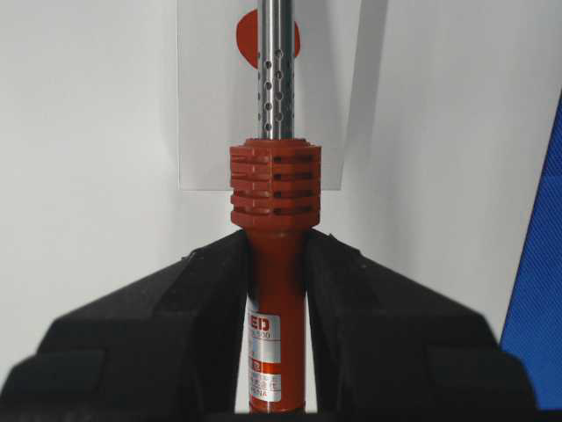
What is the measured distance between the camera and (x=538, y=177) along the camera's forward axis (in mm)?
239

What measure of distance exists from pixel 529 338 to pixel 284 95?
0.196 meters

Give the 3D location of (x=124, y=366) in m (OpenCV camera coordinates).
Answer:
(-0.019, 0.019, 0.073)

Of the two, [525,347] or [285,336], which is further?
[525,347]

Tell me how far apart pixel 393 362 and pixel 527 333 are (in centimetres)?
22.8

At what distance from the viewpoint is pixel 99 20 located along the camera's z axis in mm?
191

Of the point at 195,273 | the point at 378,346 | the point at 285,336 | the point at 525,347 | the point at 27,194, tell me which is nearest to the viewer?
the point at 378,346

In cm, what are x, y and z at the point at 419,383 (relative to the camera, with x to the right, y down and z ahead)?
(1.8, 2.1, 7.2)

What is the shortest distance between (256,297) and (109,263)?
9.7cm

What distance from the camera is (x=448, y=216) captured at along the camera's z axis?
0.791ft

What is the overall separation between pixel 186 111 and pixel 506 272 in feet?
0.533

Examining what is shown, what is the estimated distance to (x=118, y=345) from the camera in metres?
0.076

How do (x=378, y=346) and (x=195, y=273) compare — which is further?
(x=195, y=273)

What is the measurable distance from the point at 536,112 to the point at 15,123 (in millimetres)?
197

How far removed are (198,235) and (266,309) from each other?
0.083 m

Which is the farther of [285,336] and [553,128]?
[553,128]

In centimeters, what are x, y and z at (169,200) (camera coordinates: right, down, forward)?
(-4.2, -0.7, 22.1)

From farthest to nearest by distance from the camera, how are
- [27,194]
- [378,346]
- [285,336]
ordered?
[27,194], [285,336], [378,346]

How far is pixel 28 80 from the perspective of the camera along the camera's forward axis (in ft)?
0.642

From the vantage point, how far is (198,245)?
0.231 meters

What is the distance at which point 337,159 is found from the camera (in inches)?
8.00

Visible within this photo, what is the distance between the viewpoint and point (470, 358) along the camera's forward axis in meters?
0.076

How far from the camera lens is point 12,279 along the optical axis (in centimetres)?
22.5
